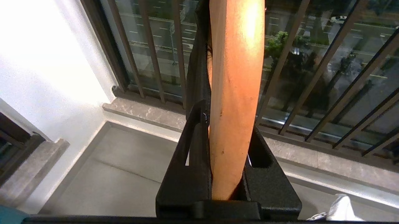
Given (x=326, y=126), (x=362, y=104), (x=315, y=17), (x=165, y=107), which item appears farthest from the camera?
(x=165, y=107)

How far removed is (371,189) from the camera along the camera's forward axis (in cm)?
103.0

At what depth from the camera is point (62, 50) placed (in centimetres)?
89.7

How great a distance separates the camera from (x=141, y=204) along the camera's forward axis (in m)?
1.160

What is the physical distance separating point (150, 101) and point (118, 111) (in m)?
0.205

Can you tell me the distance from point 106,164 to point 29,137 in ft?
1.434

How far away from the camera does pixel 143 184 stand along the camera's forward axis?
1226mm

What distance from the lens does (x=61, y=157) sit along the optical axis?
1.152 m

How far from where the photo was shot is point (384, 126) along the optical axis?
2.716 ft

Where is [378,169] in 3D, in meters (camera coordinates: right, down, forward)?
(0.858, 0.274, 0.963)

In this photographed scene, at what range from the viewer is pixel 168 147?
1.354 meters

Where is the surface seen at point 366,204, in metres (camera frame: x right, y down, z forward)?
(0.928, 0.512, 1.119)

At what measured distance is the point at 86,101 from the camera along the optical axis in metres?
1.150

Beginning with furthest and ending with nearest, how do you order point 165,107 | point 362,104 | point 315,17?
1. point 165,107
2. point 362,104
3. point 315,17

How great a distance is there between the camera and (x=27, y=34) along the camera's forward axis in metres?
0.753

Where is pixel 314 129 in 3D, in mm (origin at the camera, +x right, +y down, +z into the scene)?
(536, 74, 937)

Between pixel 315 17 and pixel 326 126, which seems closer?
pixel 315 17

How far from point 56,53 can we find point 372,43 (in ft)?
3.799

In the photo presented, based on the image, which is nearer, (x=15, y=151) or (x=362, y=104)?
(x=362, y=104)

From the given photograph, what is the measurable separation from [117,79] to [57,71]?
0.965ft

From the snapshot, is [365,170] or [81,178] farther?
[81,178]

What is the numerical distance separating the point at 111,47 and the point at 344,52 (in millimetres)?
968

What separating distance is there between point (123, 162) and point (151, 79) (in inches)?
23.53
